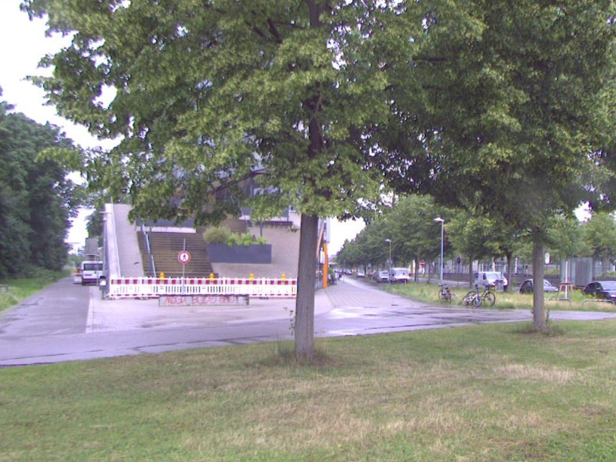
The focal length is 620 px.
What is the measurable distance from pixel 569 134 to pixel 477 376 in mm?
3693

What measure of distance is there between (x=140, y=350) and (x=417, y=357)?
17.8ft

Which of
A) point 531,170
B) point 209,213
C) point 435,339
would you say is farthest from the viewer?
point 435,339

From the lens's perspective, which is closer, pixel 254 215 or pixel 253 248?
pixel 254 215

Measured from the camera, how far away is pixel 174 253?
3822cm

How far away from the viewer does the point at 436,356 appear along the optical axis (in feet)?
38.7

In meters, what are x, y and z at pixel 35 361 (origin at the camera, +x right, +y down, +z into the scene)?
(-4.51, 2.09, 10.31)

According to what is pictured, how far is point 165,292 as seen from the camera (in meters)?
32.1

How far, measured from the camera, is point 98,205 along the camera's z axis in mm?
8998

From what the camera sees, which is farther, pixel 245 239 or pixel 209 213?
pixel 245 239

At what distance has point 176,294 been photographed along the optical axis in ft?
89.8

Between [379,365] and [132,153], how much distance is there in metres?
5.14

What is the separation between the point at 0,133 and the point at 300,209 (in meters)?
50.4

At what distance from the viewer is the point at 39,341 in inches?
513

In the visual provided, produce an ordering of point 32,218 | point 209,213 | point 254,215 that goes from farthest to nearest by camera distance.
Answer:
point 32,218 > point 209,213 > point 254,215

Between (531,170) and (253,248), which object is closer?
(531,170)

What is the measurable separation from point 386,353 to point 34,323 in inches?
425

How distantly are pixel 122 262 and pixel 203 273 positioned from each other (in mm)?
5261

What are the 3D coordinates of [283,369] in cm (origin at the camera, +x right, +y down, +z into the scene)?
(-39, 217, 999)

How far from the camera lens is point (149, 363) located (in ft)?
34.1

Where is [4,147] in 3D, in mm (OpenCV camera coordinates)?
(-24772, -6519, 52010)

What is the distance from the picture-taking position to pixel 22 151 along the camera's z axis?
2238 inches

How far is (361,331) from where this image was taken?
16.7m
